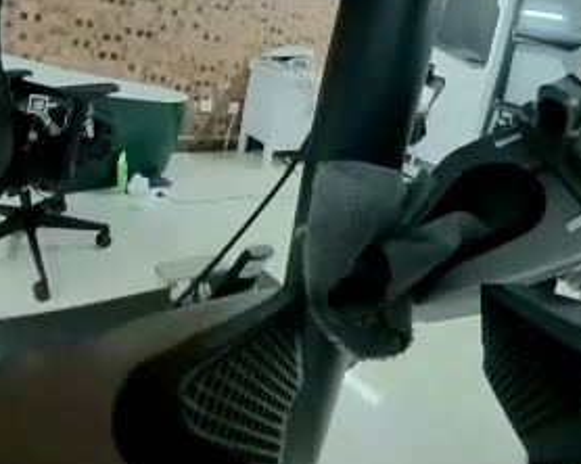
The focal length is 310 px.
the spot at pixel (205, 159) distance from lens (m): 2.57
estimated 3D distance, the spot at pixel (126, 201) to the spot at pixel (111, 122) (m): 0.61
line length the spot at pixel (124, 34) to the spot at pixel (475, 243) (m): 2.49
